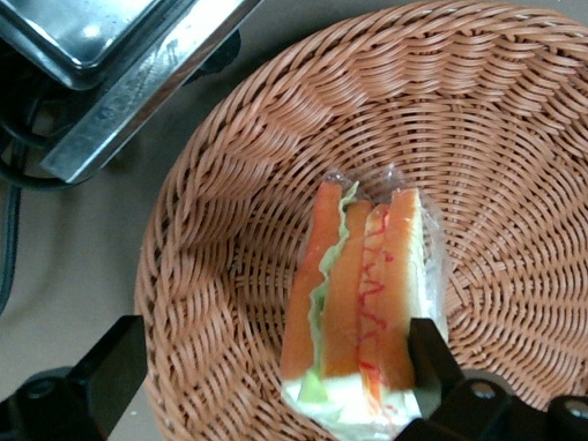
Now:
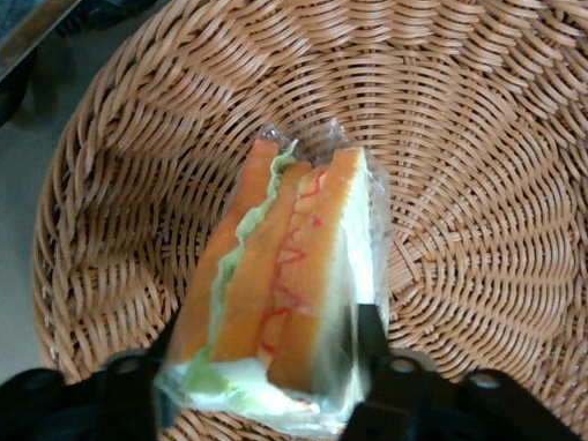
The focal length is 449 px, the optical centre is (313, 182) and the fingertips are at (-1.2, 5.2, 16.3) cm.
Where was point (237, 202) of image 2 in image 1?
[313, 240]
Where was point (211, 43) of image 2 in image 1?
[288, 103]
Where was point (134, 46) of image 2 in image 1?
[225, 110]
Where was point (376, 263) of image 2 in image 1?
[435, 291]
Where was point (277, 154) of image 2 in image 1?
[342, 195]
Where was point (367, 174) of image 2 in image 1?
[423, 212]
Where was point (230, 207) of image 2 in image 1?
[307, 244]
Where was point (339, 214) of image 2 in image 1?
[407, 250]
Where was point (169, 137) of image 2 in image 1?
[246, 182]
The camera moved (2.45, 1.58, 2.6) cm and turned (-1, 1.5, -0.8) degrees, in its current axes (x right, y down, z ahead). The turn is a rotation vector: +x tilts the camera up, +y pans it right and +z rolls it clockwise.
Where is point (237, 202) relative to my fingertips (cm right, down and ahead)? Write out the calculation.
Match in image 1: (313, 240)
Lens distortion: small
Corrected for the turn = (313, 240) rotated by (1, -1.5, 0.8) degrees = (301, 232)
Disparity in x = 301 − 237 = 64 px
Pixels from centre = 301 − 313 = -12 px
Depth = (focal length × move right − pixels from centre × move ahead) ÷ disparity = (449 × 2.45 − (-12) × 2.6) ÷ 64 = (1100.05 − (-31.2)) ÷ 64 = 1131.25 ÷ 64 = 17.7 cm
Right of the camera = (x − centre x) × depth ÷ focal length = (237 − 313) × 17.7 ÷ 449 = -3.0 cm
Down from the camera = (y − centre y) × depth ÷ focal length = (202 − 182) × 17.7 ÷ 449 = 0.8 cm
From the fingertips = (right, down, depth) − fingertips = (-3.0, 0.8, 17.7) − (-1.2, 5.2, 16.3) = (-1.8, -4.4, 1.4) cm
Between the fingers? no
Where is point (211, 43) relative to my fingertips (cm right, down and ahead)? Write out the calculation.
Match in image 1: (288, 103)
Lens distortion: small
Corrected for the turn = (288, 103) rotated by (1, -1.5, 0.8) degrees = (277, 94)
Disparity in x = 277 − 211 = 66 px
Pixels from centre = 277 − 313 = -36 px
Depth = (focal length × move right − pixels from centre × move ahead) ÷ disparity = (449 × 2.45 − (-36) × 2.6) ÷ 66 = (1100.05 − (-93.6)) ÷ 66 = 1193.65 ÷ 66 = 18.1 cm
Right of the camera = (x − centre x) × depth ÷ focal length = (211 − 313) × 18.1 ÷ 449 = -4.1 cm
Down from the camera = (y − centre y) × depth ÷ focal length = (43 − 182) × 18.1 ÷ 449 = -5.6 cm
From the fingertips = (right, down, depth) − fingertips = (-4.1, -5.6, 18.1) − (-1.2, 5.2, 16.3) = (-2.9, -10.8, 1.8) cm
Between the fingers? no
